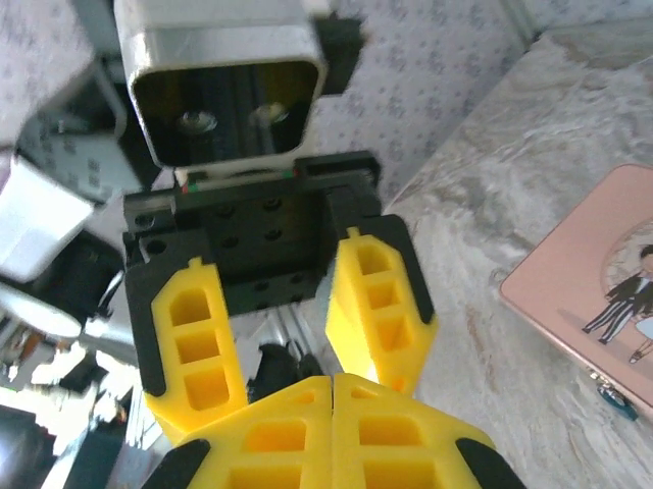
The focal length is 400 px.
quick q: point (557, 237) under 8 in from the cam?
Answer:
no
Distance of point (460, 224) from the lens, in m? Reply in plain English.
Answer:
From the viewpoint of this photo, point (460, 224) is 0.61 m away.
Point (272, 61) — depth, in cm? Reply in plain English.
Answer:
From the lens, point (272, 61) is about 10 cm away.
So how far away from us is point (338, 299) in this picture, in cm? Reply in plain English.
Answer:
The depth of point (338, 299) is 15 cm.
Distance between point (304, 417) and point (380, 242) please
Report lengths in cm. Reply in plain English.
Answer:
The direct distance between point (304, 417) and point (380, 242) works out to 9 cm.
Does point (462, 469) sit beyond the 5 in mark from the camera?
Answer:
no
